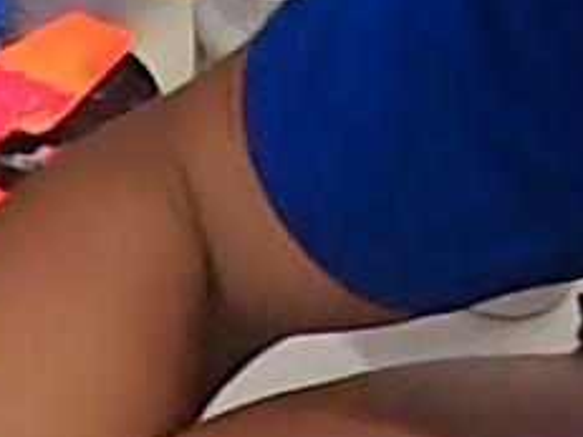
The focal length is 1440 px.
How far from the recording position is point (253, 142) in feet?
1.173

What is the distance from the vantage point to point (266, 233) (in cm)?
35.1

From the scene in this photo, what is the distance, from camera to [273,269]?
35.3 cm

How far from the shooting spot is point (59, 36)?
766mm

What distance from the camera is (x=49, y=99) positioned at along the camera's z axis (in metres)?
0.744

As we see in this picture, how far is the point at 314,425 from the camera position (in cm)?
32.4

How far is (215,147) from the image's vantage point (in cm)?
36.2

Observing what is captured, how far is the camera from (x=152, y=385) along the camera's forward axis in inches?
13.55

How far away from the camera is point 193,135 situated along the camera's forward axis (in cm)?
37.0
